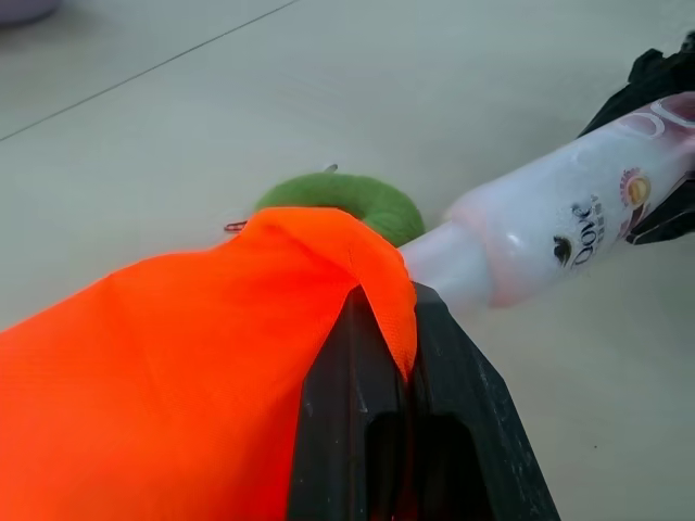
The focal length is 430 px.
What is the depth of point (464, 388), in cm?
6.2
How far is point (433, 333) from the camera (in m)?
0.068
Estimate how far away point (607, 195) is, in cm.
13.3
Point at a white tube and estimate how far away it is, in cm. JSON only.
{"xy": [536, 225], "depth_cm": 11.9}
